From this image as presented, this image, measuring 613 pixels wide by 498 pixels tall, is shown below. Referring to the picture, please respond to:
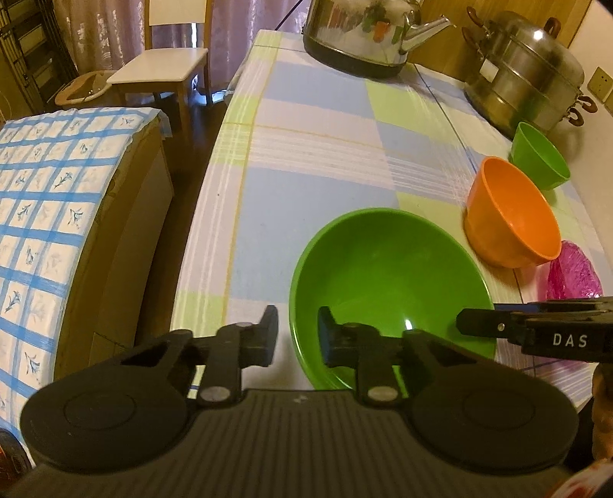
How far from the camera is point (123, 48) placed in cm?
111.6

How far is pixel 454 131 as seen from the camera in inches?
17.25

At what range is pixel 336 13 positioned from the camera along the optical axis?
0.378 m

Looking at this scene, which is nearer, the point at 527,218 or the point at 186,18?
the point at 527,218

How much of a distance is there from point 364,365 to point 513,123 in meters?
0.655

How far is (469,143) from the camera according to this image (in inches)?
16.89

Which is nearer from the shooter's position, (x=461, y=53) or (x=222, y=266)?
(x=222, y=266)

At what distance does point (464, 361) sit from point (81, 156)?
88.4 centimetres

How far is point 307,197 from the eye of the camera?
288 mm

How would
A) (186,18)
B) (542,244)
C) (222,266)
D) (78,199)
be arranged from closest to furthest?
1. (222,266)
2. (542,244)
3. (78,199)
4. (186,18)

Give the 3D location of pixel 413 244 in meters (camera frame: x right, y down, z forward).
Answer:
(0.084, 0.001, 0.199)

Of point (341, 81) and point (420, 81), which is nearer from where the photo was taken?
point (341, 81)

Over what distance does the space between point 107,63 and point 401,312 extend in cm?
197.3

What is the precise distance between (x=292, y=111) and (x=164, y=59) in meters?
1.157

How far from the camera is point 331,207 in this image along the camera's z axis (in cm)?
28.7

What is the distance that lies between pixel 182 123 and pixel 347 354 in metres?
1.383

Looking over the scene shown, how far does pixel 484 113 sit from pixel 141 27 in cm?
160.1

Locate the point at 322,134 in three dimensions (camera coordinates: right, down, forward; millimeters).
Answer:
(28, -139, 347)

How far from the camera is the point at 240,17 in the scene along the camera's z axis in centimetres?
110.1

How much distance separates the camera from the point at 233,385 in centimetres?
6.3

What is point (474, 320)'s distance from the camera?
16.1 cm

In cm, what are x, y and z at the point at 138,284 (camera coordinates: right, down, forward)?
(-54.5, 13.8, 85.2)

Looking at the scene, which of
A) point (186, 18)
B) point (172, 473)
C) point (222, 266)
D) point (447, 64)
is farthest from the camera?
point (186, 18)
